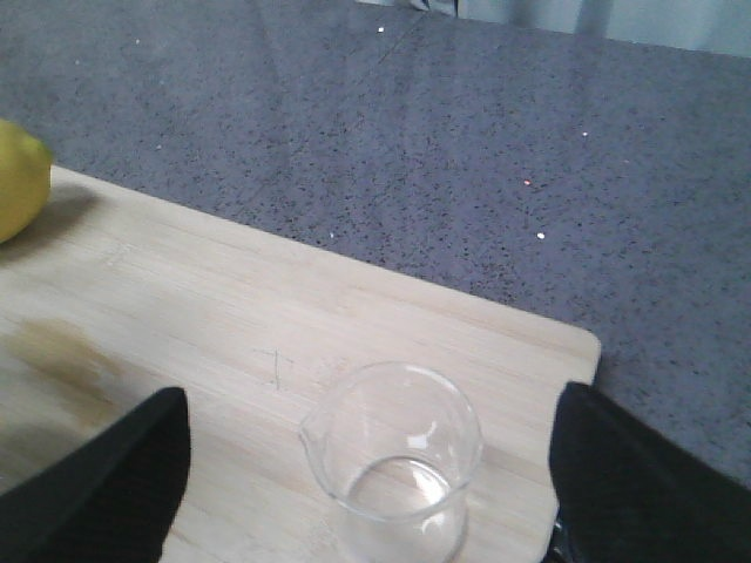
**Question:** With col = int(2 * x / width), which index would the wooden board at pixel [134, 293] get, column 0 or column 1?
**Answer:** Column 0

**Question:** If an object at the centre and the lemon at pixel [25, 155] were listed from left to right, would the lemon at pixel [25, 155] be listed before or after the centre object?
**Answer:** Before

